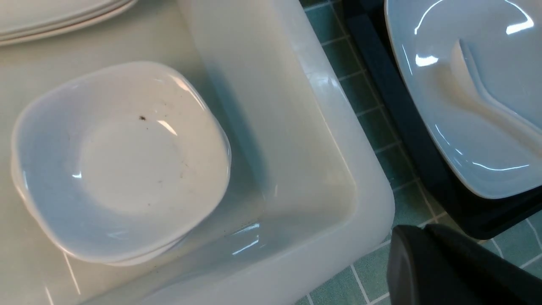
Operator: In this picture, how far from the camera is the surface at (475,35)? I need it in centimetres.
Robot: 42 cm
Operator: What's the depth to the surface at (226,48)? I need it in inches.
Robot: 11 in
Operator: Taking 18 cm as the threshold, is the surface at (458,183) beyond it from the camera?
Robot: yes
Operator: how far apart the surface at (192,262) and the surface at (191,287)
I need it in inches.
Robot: 5 in
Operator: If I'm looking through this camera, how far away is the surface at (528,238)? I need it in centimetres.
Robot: 38 cm
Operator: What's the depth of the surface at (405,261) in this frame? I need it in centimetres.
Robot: 10 cm
